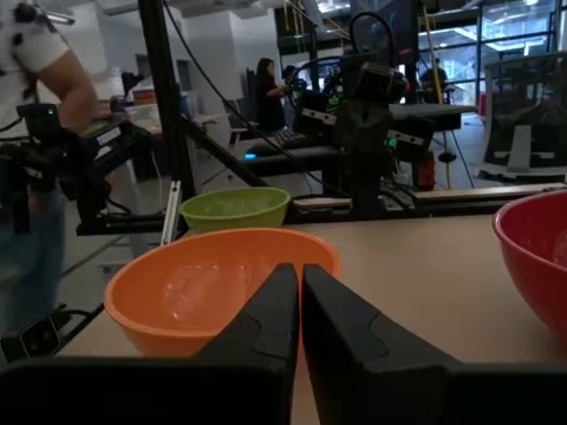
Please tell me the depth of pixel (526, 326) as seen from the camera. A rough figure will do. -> Approximately 0.39 m
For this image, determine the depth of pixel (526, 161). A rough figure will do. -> Approximately 2.03 m
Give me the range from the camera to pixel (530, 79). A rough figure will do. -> Approximately 2.03 m
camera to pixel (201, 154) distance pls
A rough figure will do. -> Approximately 0.80 m
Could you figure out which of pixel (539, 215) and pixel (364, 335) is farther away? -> Pixel (539, 215)
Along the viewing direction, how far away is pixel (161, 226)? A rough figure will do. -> Approximately 0.81 m
